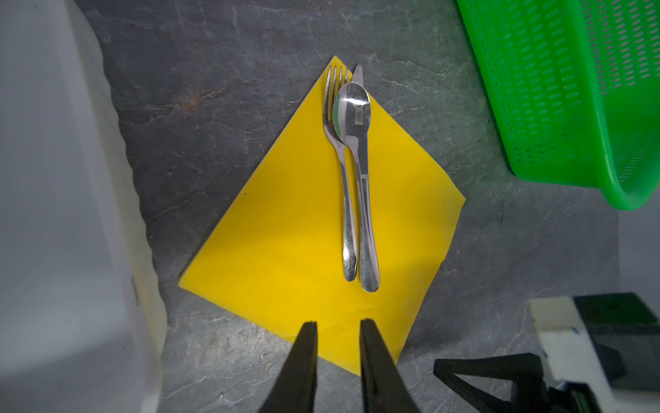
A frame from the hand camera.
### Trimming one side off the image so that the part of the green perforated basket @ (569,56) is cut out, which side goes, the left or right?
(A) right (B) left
(A) right

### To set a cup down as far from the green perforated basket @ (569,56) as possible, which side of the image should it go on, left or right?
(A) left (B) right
(A) left

